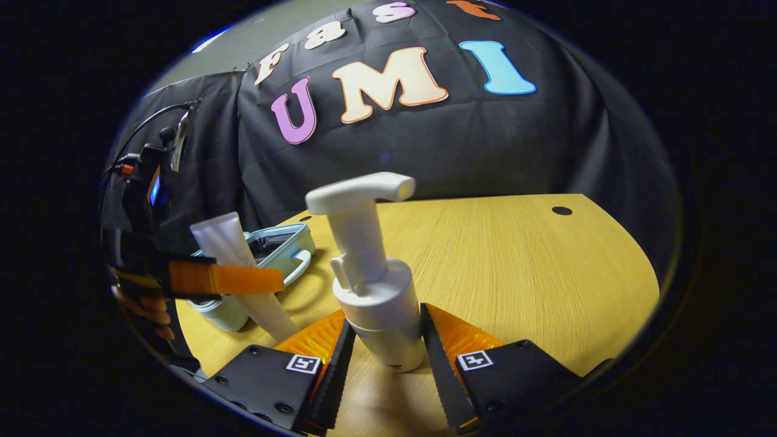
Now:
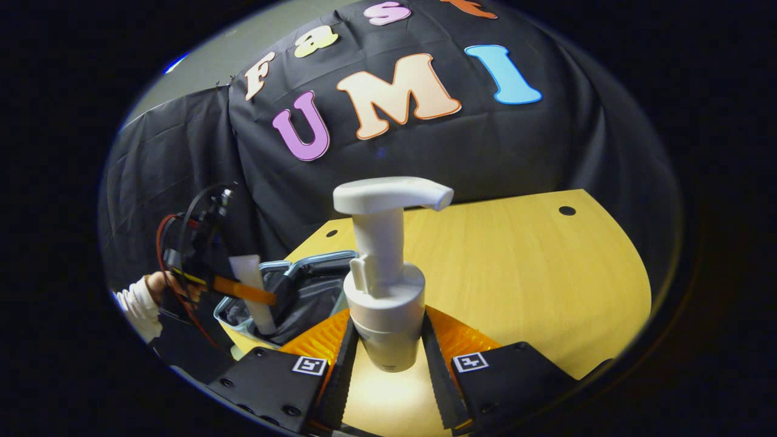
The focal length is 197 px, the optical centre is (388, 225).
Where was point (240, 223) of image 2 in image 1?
[225, 202]
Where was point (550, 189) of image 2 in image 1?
[548, 184]
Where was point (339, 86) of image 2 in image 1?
[333, 74]
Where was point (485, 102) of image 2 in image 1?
[475, 91]
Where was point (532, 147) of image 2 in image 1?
[524, 139]
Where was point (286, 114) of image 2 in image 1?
[284, 98]
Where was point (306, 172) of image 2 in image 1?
[293, 155]
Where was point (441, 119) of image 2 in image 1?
[426, 106]
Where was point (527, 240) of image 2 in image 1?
[507, 231]
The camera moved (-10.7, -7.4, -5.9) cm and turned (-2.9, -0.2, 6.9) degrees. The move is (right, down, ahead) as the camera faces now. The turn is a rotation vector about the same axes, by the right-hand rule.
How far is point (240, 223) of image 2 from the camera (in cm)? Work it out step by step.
Match in image 1: (225, 202)
Lens distortion: too large to triangulate
Estimated depth ≈ 94.9 cm
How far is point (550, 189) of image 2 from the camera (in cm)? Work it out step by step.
Match in image 1: (548, 184)
Lens distortion: too large to triangulate
Estimated depth ≈ 55.0 cm
